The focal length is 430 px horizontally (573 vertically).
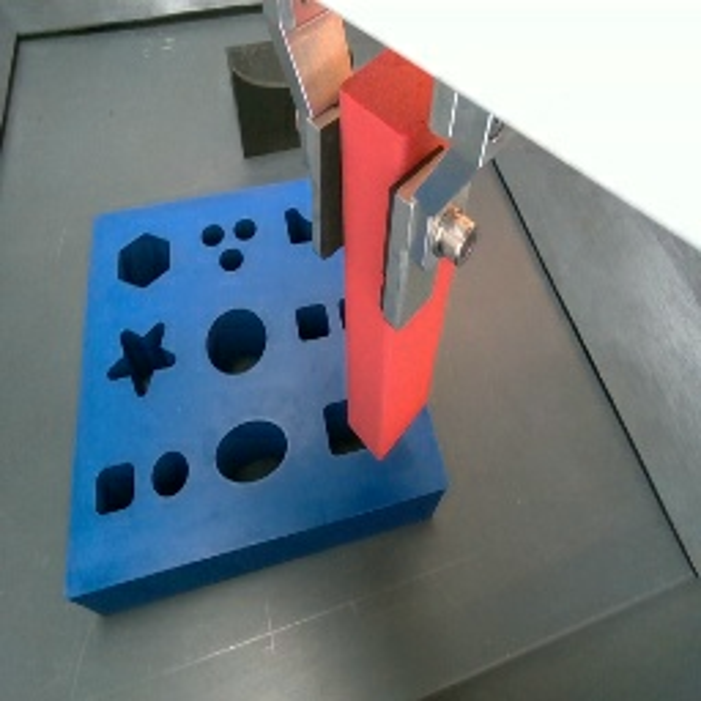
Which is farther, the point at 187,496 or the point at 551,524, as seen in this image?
the point at 551,524

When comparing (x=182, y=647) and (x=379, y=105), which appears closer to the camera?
(x=379, y=105)

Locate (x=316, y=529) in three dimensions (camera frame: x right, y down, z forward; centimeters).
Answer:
(-1.6, 8.0, 26.0)

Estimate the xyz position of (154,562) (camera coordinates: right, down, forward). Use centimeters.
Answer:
(-10.8, 9.0, 24.4)

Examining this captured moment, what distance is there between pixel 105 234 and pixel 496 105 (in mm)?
350

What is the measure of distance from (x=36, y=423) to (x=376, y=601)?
0.906ft

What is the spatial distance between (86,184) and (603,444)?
51.8cm

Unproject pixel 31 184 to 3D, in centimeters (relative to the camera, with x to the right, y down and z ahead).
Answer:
(-31.8, -12.9, 43.4)

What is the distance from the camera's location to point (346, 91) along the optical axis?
4.74 inches

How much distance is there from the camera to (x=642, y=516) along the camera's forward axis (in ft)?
1.044

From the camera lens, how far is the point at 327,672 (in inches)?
10.59

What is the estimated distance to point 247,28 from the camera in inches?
22.47

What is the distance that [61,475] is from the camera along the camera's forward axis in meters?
0.313

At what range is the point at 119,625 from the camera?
0.901 feet

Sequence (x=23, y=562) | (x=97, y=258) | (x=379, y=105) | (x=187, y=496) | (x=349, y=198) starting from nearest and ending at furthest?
(x=379, y=105) < (x=349, y=198) < (x=187, y=496) < (x=23, y=562) < (x=97, y=258)

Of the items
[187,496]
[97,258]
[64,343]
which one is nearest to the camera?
[187,496]

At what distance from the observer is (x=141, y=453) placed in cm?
27.1

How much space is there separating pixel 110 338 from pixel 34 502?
0.105 metres

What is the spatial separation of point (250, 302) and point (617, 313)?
306mm

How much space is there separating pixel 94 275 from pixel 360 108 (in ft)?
0.937

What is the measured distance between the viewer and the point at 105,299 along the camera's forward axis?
31.8 cm

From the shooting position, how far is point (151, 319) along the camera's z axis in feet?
1.026

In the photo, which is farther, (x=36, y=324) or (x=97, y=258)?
(x=36, y=324)
